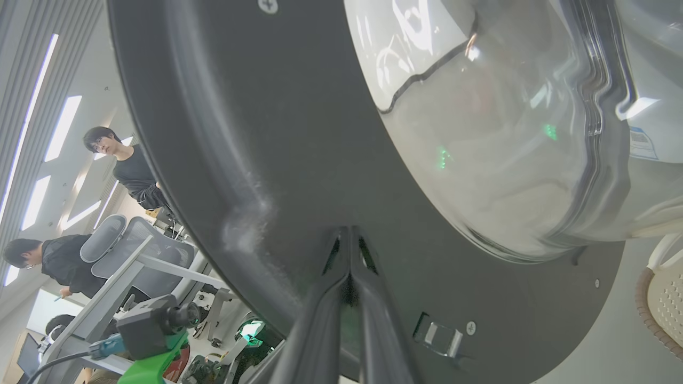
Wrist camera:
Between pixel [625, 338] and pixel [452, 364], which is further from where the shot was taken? Pixel [625, 338].
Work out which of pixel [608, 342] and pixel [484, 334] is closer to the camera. Pixel [484, 334].
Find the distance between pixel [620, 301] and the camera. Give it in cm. 38.3cm.
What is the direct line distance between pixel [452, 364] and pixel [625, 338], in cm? 44.5cm.
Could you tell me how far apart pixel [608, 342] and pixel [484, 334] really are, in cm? 41.9cm.
